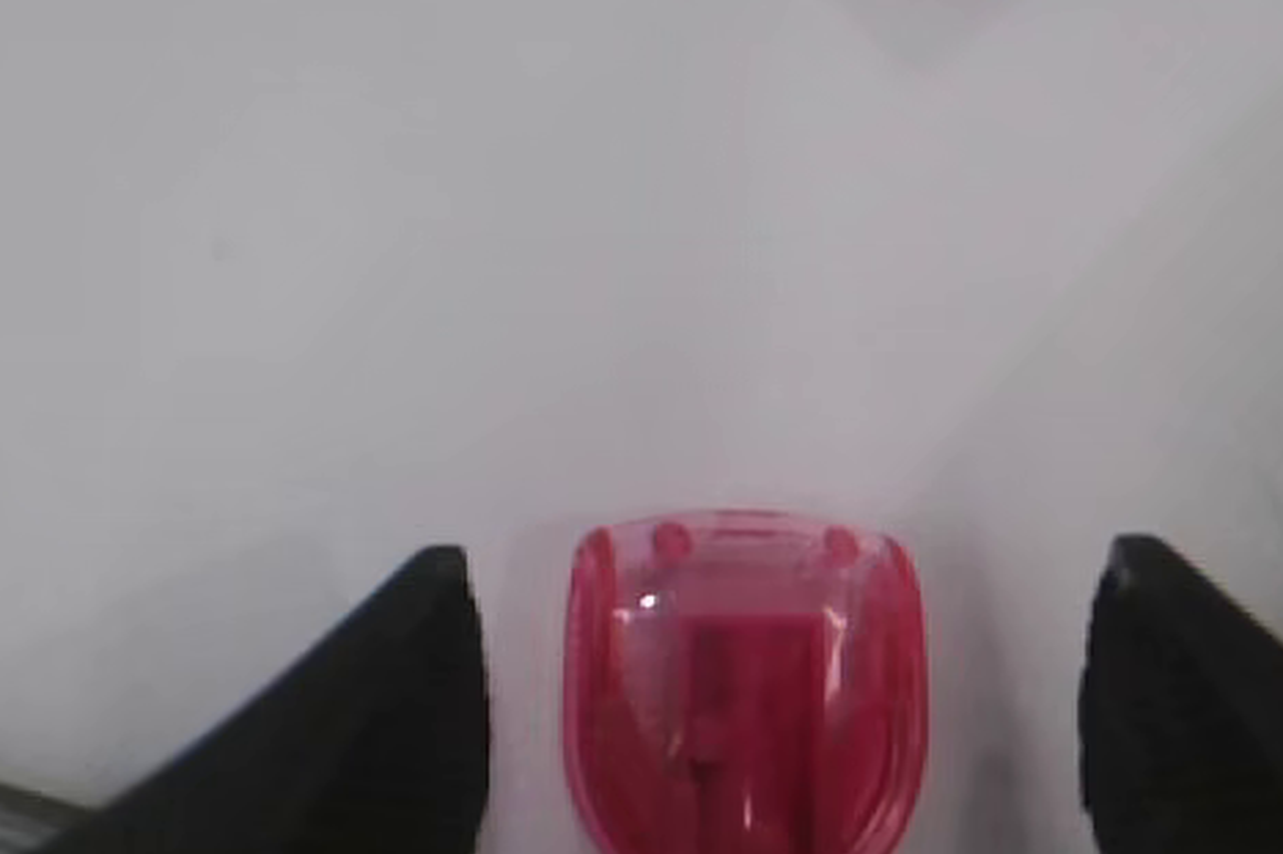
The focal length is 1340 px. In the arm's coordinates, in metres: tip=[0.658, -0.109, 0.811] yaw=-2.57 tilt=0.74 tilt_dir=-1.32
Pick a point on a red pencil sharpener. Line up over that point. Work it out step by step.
Red pencil sharpener: at (740, 715)
Spot straight below the gripper: (724, 591)
Error right in the picture: about 0.002 m
Error up in the picture: about -0.012 m
Picture right, in the arm's axes = (cos(yaw), sin(yaw)) = (cos(-2.57), sin(-2.57)) = (-0.841, -0.541)
Picture up, in the arm's axes = (-sin(yaw), cos(yaw)) = (0.541, -0.841)
Move = error right * picture right + error up * picture up = 0.002 * (-0.841, -0.541) + (-0.012) * (0.541, -0.841) = (-0.008, 0.009) m
Target = tip + move = (0.658, -0.109) + (-0.008, 0.009) = (0.650, -0.100) m
Distance to move = sqrt((-0.008)^2 + 0.009^2) = 0.012 m
Already lined up (within 0.02 m)? 0.012 < 0.02, so yes
